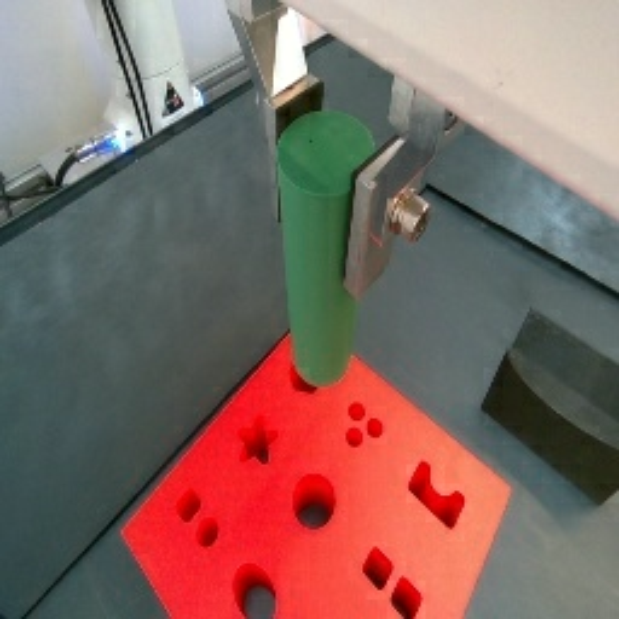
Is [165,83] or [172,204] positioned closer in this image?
[172,204]

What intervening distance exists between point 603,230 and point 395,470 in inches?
15.37

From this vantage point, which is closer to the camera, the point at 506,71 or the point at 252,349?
the point at 506,71

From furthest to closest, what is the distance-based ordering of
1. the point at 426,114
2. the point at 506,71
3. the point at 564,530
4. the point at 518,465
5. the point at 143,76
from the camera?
the point at 143,76, the point at 518,465, the point at 564,530, the point at 426,114, the point at 506,71

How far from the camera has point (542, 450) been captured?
0.370 meters

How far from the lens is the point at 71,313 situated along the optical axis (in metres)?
0.343

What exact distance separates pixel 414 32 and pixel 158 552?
0.320m

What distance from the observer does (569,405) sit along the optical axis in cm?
39.7

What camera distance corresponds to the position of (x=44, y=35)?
72.6 cm

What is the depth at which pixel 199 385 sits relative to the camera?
0.401 meters

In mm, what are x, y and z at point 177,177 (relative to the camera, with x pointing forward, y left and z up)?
(398, 131, 107)

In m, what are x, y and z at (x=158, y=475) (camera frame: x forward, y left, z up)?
(0.379, 0.145, -0.123)

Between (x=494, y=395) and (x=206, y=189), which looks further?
(x=206, y=189)

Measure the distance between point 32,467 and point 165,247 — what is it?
188 mm

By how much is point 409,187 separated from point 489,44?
55 mm

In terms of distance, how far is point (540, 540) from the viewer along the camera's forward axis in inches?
13.27

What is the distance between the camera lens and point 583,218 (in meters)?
0.493

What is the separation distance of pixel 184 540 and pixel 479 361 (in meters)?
0.343

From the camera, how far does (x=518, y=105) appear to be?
0.202 feet

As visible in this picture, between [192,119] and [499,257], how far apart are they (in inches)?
16.69

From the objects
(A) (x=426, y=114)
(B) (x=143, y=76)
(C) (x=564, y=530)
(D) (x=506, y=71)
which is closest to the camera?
(D) (x=506, y=71)

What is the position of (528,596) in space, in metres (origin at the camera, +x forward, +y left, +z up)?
(0.315, -0.190, -0.179)

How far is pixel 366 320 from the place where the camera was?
1.554ft
